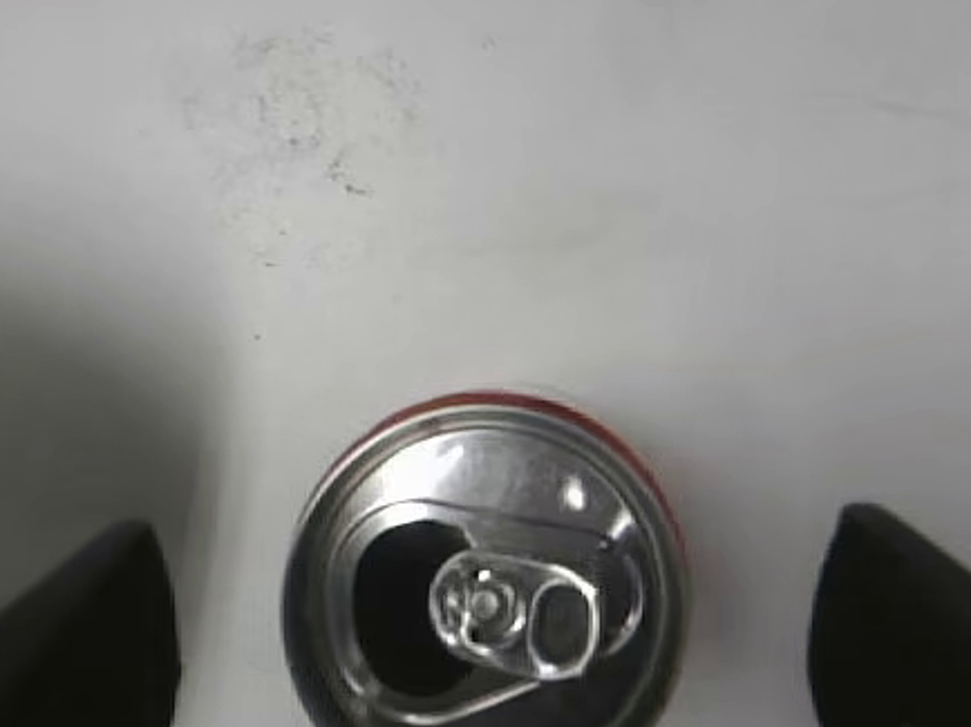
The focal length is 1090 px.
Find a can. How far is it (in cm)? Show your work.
Location: (486, 607)
Endpoints: (283, 603), (685, 603)
Apparent size = 685 - 283 = 402 px
Real size ≈ 5.3 cm
Distance from the camera = focal length * real size / apparent size = 1090 * 5.3 / 402 = 14.4 cm
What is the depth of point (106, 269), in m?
0.285
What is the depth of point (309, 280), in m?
0.283
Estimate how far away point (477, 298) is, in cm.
28.2
